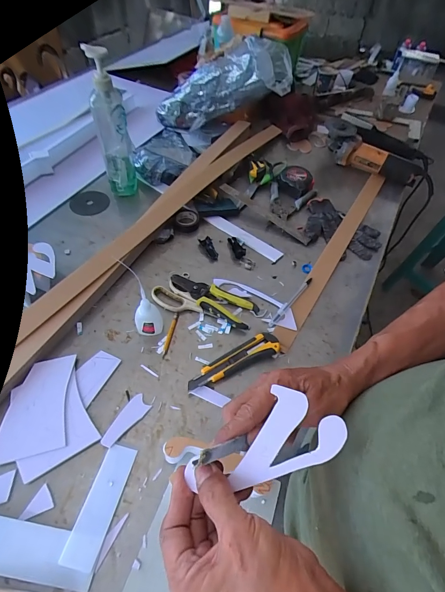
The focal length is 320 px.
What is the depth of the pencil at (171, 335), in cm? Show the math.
Edges: (176, 313), (162, 357)
Physical size parallel to the image plane ~ 8.0 cm
Size in the image = sqrt((176 - 162)**2 + (357 - 313)**2) = 46 px
Depth = focal length * physical size / size in the image = 320 * 8.0 / 46 = 55.7 cm
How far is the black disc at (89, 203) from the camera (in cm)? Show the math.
Edges: (69, 203), (109, 203)
Physical size parallel to the image plane ~ 9.5 cm
Size in the image = 109 - 69 = 40 px
Depth = focal length * physical size / size in the image = 320 * 9.5 / 40 = 76.0 cm
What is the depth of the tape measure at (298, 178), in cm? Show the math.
Edges: (281, 171), (312, 186)
Physical size parallel to the image plane ~ 8.8 cm
Size in the image = sqrt((312 - 281)**2 + (186 - 171)**2) = 34 px
Depth = focal length * physical size / size in the image = 320 * 8.8 / 34 = 82.8 cm
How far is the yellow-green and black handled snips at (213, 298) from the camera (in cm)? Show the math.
Edges: (170, 276), (258, 313)
Physical size parallel to the image plane ~ 17.8 cm
Size in the image = sqrt((258 - 170)**2 + (313 - 276)**2) = 95 px
Depth = focal length * physical size / size in the image = 320 * 17.8 / 95 = 60.0 cm
